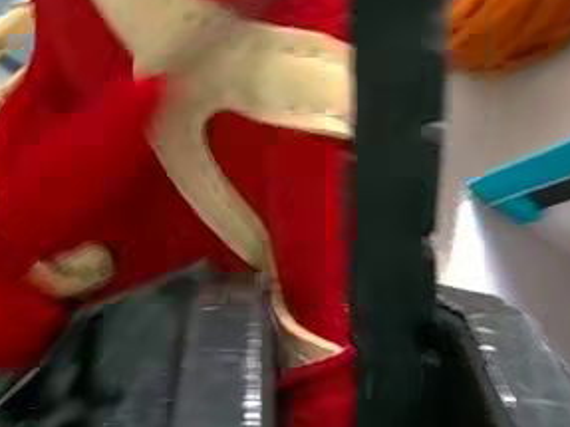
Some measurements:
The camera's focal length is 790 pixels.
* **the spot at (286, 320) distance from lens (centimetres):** 8.4
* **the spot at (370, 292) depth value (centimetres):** 7.7
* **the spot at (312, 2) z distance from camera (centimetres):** 8.1
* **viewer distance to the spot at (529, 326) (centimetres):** 8.0
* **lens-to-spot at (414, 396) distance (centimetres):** 7.9
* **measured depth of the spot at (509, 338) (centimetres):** 7.7
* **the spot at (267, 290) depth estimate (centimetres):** 8.5
